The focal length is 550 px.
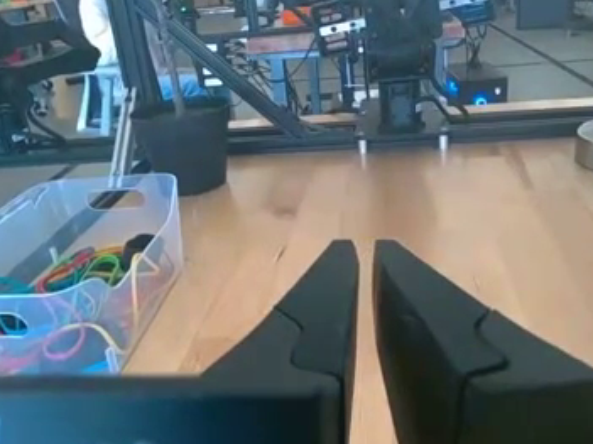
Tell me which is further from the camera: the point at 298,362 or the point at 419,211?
the point at 419,211

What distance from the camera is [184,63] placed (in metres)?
0.680

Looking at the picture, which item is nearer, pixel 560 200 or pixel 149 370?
pixel 149 370

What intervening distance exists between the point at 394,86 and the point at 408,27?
15.7 centimetres

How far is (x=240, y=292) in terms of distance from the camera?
17.77 inches

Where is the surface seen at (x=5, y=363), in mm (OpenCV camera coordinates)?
(-190, 93, 369)

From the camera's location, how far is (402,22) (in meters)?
0.563

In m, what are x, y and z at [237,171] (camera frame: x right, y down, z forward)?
(-0.077, -0.067, 0.721)

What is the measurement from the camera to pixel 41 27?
893 millimetres

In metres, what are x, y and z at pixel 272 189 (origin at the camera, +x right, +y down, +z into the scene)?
(-0.028, -0.038, 0.647)

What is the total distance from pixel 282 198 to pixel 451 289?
0.540 m

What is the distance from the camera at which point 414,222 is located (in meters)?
0.537

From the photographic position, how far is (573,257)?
450 mm

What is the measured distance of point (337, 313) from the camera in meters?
0.076

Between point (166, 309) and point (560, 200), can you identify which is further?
point (560, 200)

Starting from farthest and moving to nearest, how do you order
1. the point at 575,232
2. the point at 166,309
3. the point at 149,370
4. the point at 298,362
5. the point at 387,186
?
the point at 387,186
the point at 575,232
the point at 166,309
the point at 149,370
the point at 298,362

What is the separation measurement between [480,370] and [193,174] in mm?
610

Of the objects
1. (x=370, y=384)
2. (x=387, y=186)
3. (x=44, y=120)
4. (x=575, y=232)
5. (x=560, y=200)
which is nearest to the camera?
(x=370, y=384)

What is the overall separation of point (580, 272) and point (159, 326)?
12.91 inches

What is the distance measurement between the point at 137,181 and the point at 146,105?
0.184 meters

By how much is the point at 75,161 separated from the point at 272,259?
18.10 inches

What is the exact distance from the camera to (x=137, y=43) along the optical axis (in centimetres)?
63.4

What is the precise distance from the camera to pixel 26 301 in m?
0.338
